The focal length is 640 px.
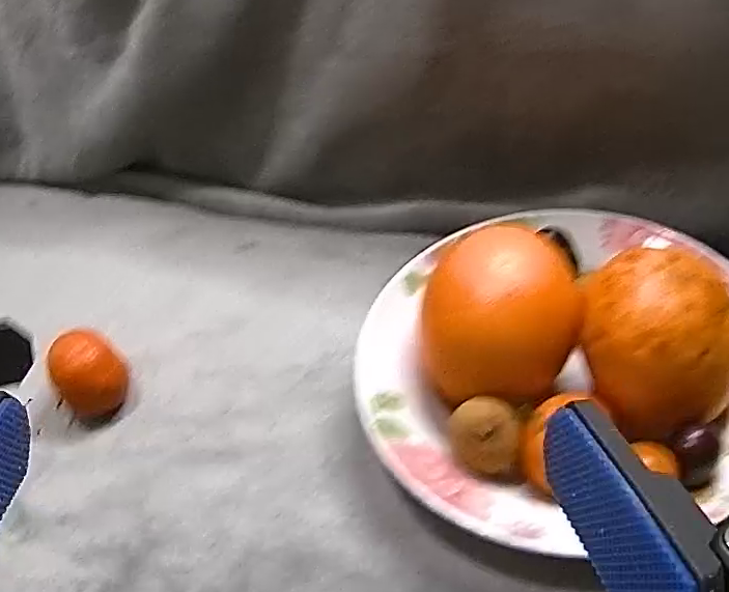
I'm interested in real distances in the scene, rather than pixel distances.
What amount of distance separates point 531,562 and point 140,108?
1.053 feet

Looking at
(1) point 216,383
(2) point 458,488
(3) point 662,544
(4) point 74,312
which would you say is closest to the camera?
(3) point 662,544

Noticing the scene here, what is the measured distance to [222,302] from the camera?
0.327m

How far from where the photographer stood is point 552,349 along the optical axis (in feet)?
0.737

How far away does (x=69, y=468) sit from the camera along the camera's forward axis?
25.2 centimetres

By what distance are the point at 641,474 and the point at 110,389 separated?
0.231m

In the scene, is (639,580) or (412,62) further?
(412,62)

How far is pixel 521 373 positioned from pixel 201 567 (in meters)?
0.135

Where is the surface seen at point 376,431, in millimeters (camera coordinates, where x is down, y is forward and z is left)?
(48, 224, -5)

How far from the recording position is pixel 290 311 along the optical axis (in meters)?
0.318

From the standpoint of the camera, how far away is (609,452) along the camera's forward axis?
9.8 centimetres

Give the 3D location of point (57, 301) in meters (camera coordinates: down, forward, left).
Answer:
(0.006, 0.339, 0.176)

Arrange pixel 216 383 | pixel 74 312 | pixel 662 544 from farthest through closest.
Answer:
pixel 74 312 > pixel 216 383 > pixel 662 544

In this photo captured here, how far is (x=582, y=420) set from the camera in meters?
0.109

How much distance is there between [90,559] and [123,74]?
0.271 m

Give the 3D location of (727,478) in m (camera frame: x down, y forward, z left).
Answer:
(0.067, 0.193, -0.129)

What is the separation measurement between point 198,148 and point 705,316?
0.314m

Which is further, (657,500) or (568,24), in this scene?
(568,24)

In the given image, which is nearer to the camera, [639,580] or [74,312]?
[639,580]

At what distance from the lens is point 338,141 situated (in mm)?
347

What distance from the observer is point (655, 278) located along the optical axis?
20.8cm

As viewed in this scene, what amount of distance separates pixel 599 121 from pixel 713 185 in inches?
2.86

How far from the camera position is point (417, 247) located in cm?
35.0
